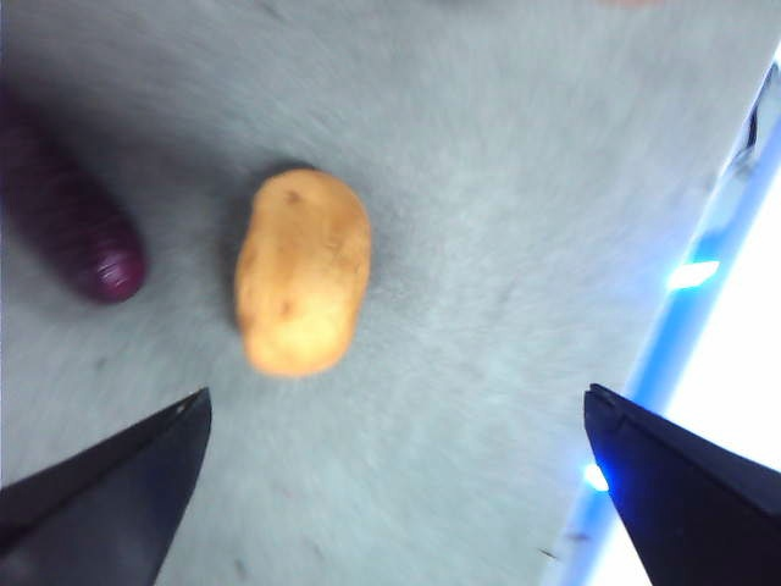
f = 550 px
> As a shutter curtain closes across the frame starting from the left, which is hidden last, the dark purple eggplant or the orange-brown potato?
The orange-brown potato.
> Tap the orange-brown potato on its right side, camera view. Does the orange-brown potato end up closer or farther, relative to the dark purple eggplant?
Closer.
